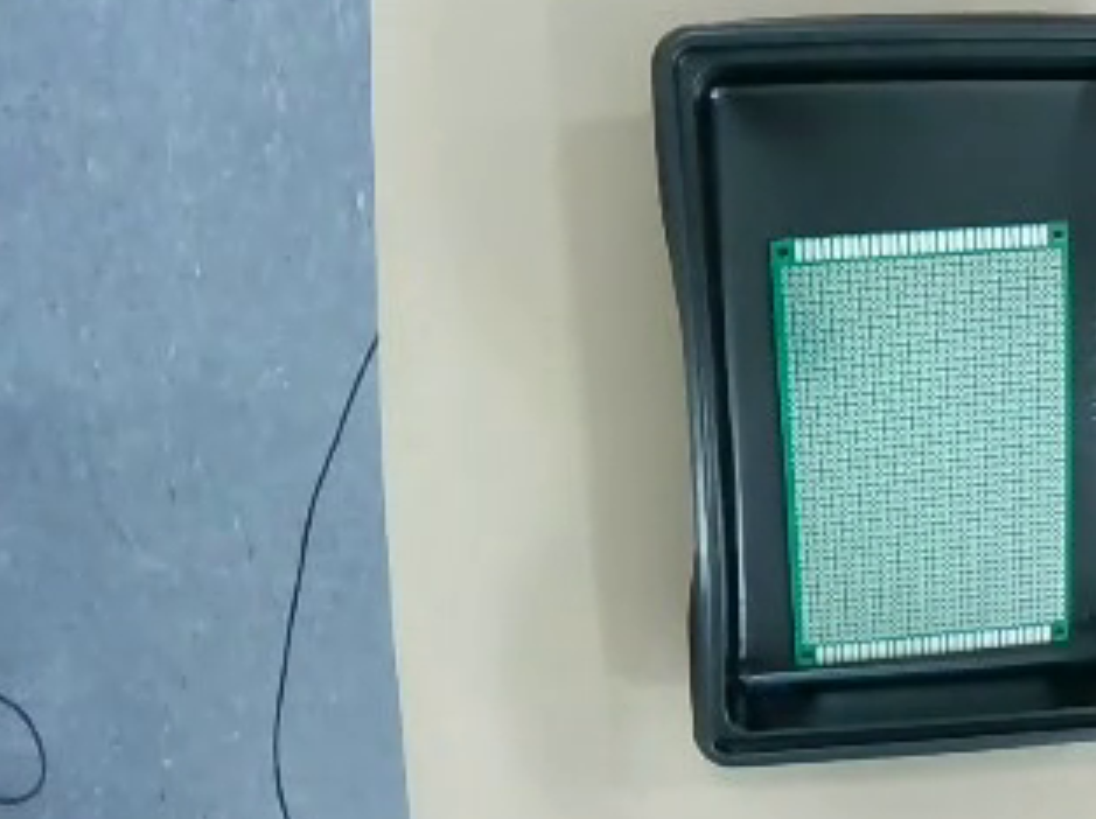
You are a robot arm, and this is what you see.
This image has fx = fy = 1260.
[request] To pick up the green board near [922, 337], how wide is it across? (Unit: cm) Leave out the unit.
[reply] 7.8
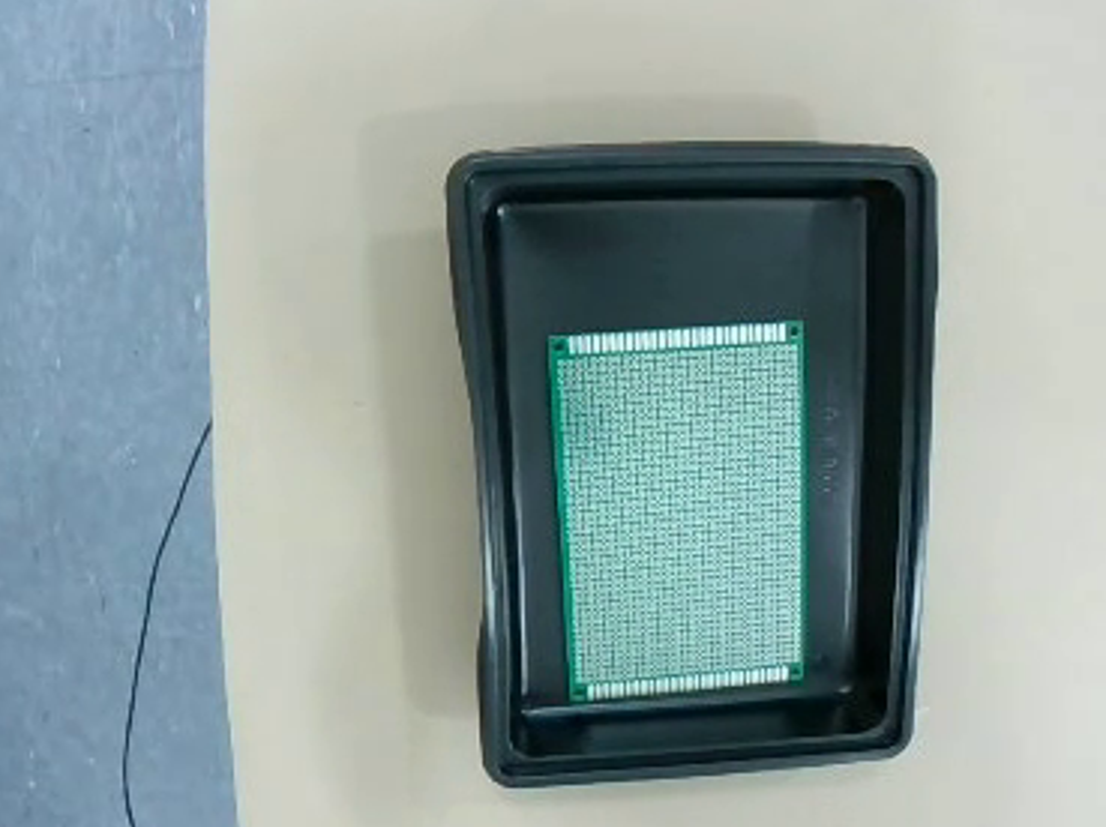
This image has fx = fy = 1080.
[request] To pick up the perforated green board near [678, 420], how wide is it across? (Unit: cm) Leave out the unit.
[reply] 7.8
